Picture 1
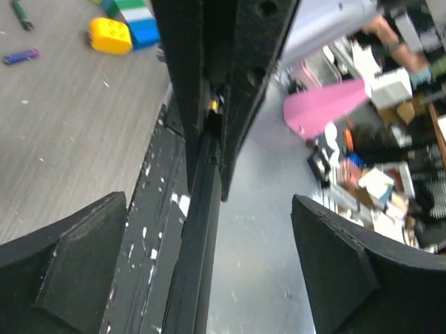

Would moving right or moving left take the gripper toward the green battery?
left
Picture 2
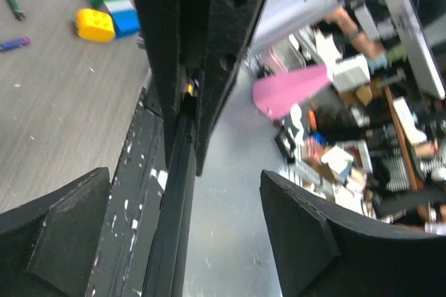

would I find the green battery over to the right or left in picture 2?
left
